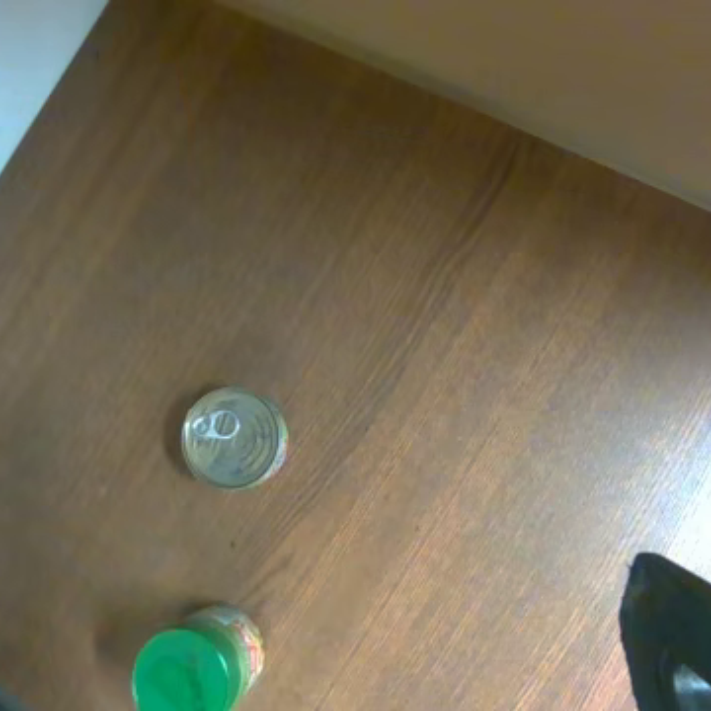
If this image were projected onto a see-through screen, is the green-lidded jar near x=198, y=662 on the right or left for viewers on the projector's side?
left
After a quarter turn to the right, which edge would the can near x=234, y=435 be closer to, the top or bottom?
top
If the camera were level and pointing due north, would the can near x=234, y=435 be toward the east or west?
west
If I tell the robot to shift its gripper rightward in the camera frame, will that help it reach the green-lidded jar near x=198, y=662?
no
